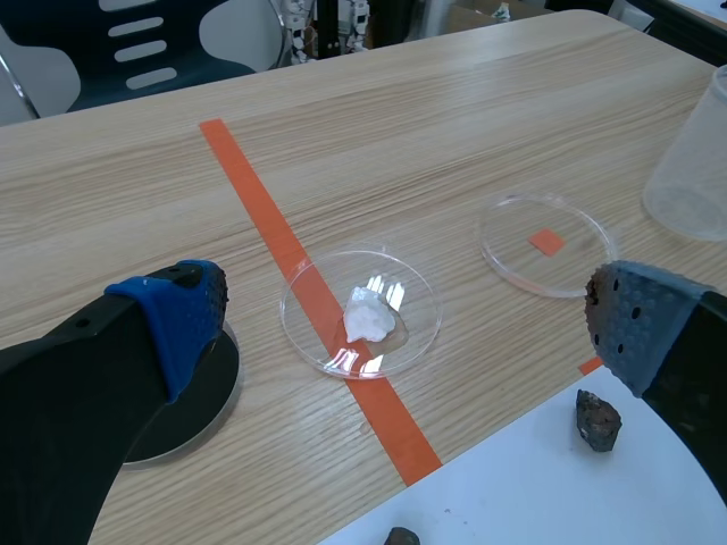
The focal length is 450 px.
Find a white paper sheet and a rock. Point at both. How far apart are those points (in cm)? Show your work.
White paper sheet: pixel (531, 485), depth ≈ 20.3 cm
Rock: pixel (596, 419), depth ≈ 20.4 cm
Gap across the image ≈ 4.3 cm
Depth gap = 20.4 − 20.3 = 0.1 cm
Straight-line distance = √(gap across the image² + depth gap²) = √(4.3² + 0.1²) = 4.3 cm
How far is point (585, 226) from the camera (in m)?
0.317
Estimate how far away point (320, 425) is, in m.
0.215
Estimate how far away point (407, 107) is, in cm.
40.7
